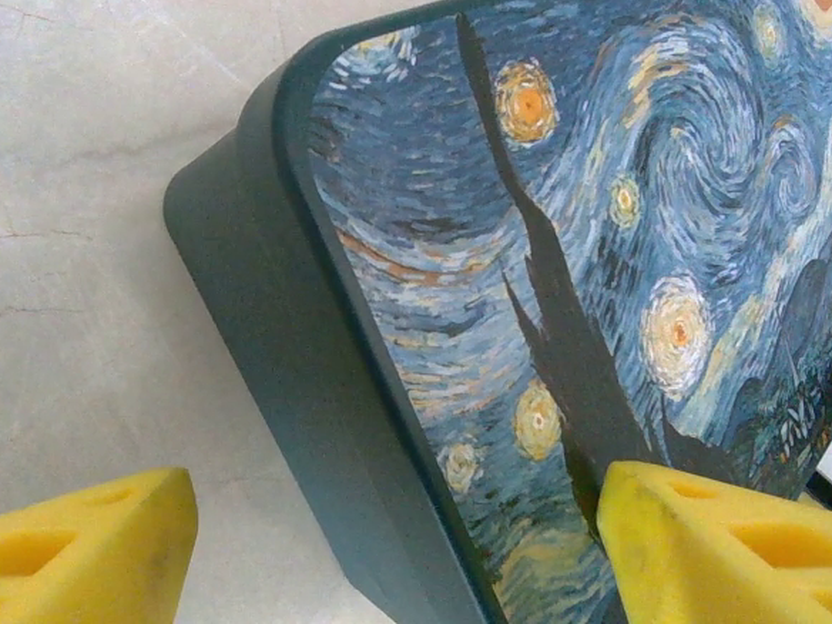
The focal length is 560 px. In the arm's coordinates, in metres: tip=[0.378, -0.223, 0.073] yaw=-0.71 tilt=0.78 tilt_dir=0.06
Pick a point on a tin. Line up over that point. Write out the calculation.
Tin: at (587, 225)
Where the gripper would land: (397, 495)
Offset right in the picture ~ 0.029 m
Offset up in the picture ~ 0.046 m
Picture right, in the arm's axes = (cos(yaw), sin(yaw)) = (cos(-0.71), sin(-0.71)) = (0.758, -0.652)
Picture up, in the arm's axes = (-sin(yaw), cos(yaw)) = (0.652, 0.758)
Move = offset right * picture right + offset up * picture up = 0.029 * (0.758, -0.652) + 0.046 * (0.652, 0.758) = (0.052, 0.016) m
New position = tip + move = (0.378, -0.223) + (0.052, 0.016) = (0.430, -0.207) m
Distance to move = sqrt(0.052**2 + 0.016**2) = 0.054 m
Lined up before the move (within 0.02 m)? 0.054 >= 0.02, so no
